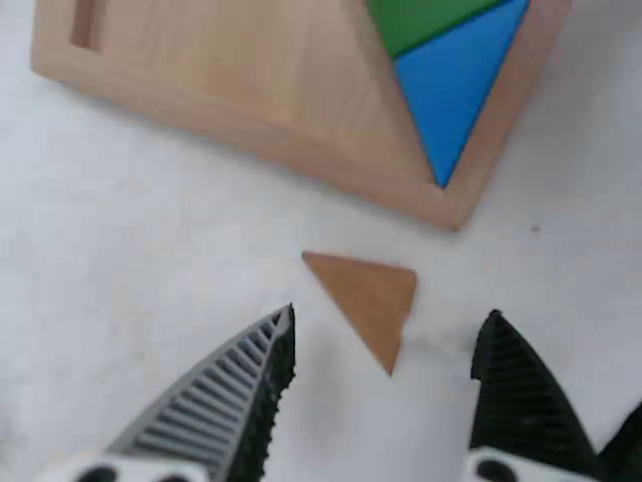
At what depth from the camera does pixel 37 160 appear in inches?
5.29

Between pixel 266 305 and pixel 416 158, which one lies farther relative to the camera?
pixel 266 305

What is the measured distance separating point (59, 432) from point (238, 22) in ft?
0.508

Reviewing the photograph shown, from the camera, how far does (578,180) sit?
0.124m

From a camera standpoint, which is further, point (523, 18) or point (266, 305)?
point (266, 305)

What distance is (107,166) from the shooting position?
133mm

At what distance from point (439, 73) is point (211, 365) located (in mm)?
87

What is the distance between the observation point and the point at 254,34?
11.6 cm

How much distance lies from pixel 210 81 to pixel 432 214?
7.0 cm

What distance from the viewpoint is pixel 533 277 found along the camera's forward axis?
0.440 ft

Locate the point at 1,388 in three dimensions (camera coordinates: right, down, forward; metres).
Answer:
(-0.115, 0.053, 0.163)

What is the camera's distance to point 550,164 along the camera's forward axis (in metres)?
0.123

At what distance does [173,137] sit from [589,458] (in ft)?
0.401

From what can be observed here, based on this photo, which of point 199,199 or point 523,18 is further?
point 199,199

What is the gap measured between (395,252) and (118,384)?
106mm

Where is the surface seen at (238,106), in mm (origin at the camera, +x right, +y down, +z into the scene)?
(-22, -36, 121)

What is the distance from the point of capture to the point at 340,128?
0.121 metres

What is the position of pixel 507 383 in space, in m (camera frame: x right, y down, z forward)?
(0.039, 0.030, 0.096)

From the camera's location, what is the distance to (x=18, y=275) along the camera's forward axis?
0.148 m

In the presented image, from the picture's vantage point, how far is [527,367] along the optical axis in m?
0.099
